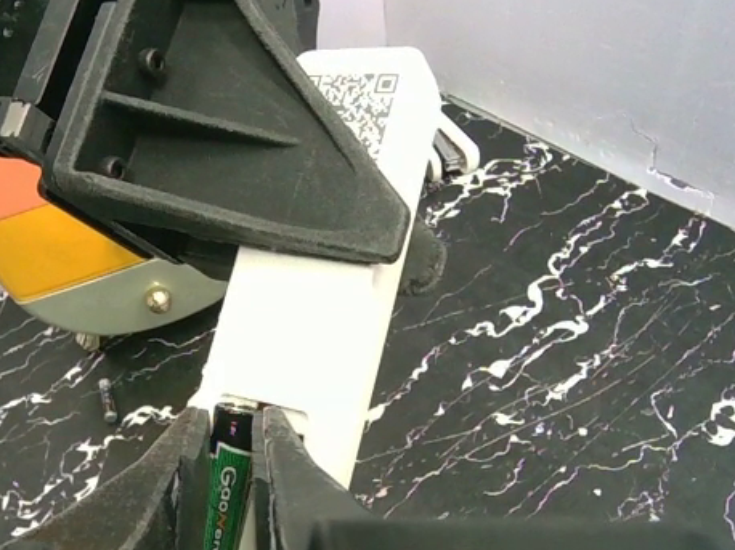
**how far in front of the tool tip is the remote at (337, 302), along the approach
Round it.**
2 cm

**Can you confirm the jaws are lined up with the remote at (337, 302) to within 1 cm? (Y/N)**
N

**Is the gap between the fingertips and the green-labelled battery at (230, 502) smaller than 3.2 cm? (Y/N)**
Y

